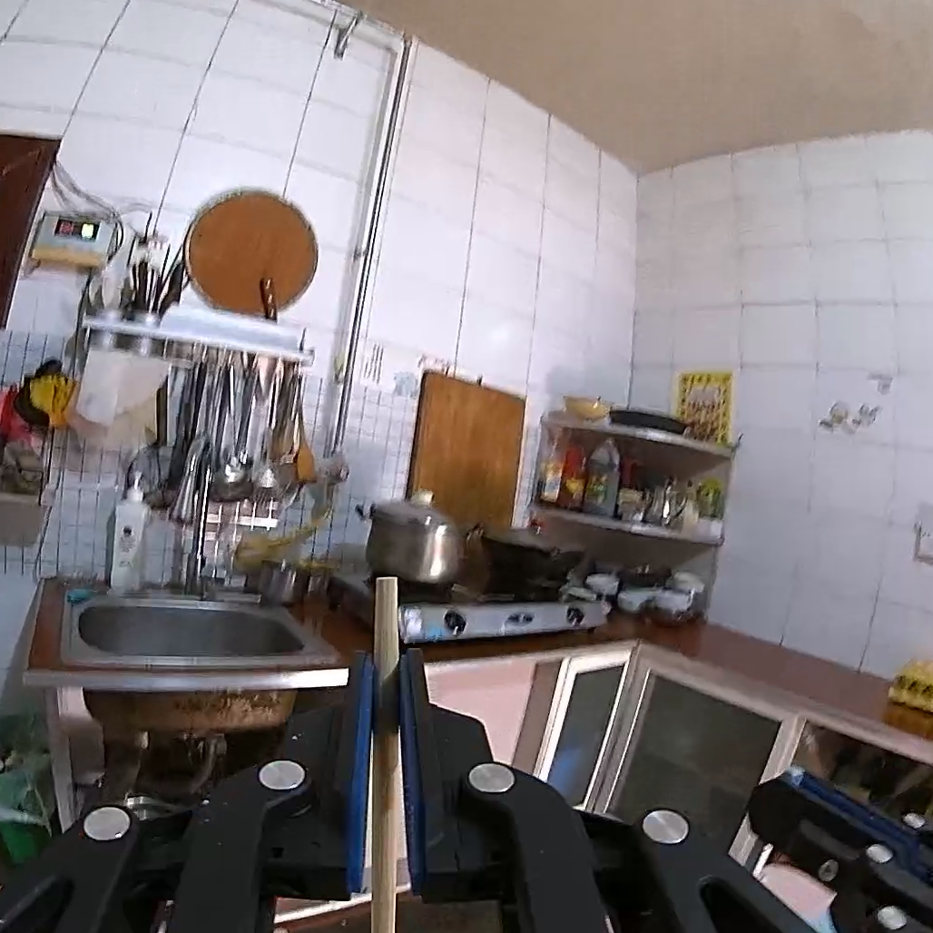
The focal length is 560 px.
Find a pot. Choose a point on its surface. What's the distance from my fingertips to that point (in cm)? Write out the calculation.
Where the fingertips would meet: pixel (383, 676), depth ≈ 13.1 cm
Pot: pixel (417, 545), depth ≈ 128.2 cm
Ahead = object depth - fingertip depth = 128.2 - 13.1 = 115.1 cm
Right of the fingertips ≈ 7.5 cm
Down from the fingertips ≈ -0.2 cm
Total distance = sqrt(ahead^2 + right^2 + down^2) = sqrt(115.1^2 + 7.5^2 + (-0.2)^2) = 115.3 cm
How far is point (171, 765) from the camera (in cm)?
123.5
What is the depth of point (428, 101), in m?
1.510
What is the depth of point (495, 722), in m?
1.337
